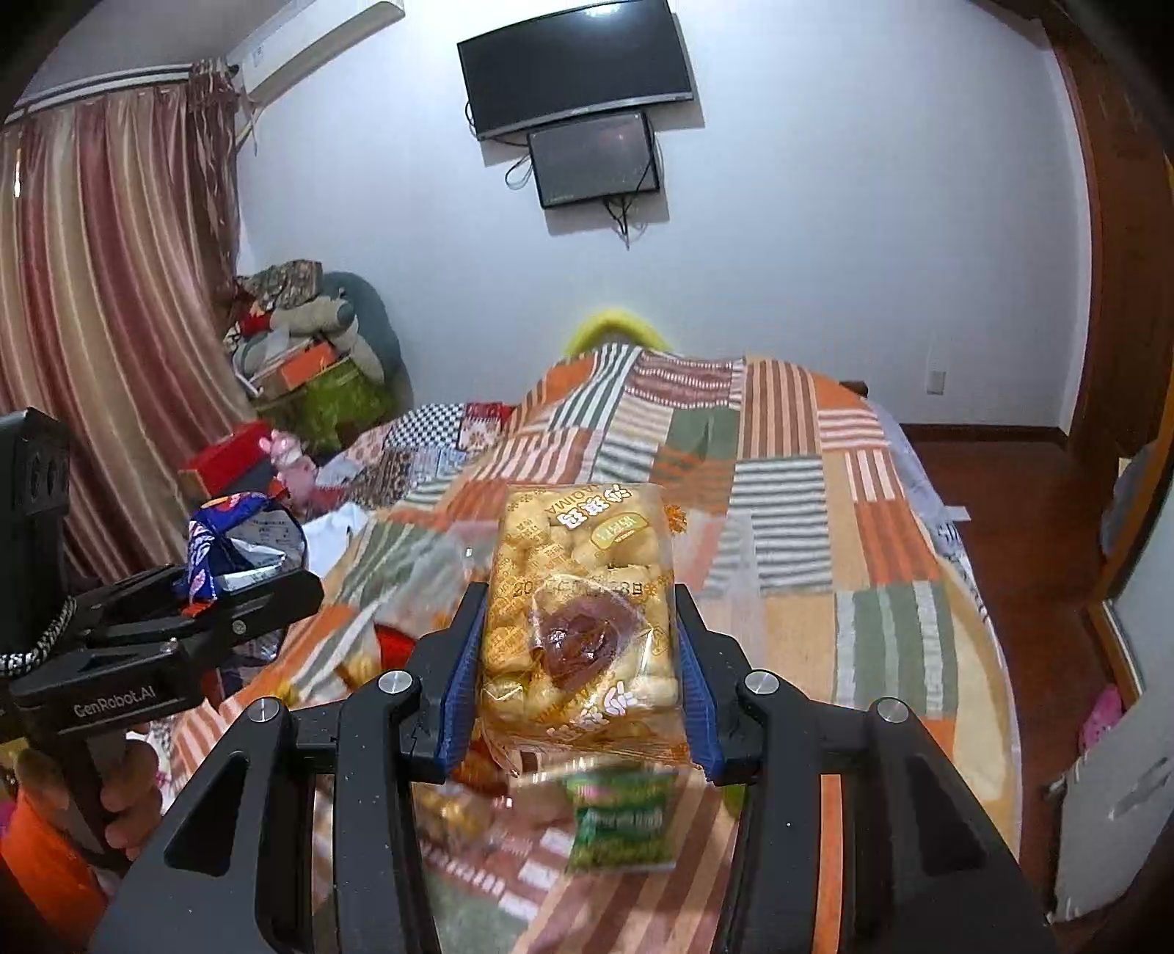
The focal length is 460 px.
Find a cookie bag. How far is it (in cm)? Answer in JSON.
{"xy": [580, 637], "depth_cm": 9.5}
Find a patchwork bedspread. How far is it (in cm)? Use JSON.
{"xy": [808, 558], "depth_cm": 39.7}
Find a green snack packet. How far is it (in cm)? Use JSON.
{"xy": [621, 806], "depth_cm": 18.5}
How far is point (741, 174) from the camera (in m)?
1.129
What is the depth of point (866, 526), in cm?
40.9
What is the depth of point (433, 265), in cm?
154.2
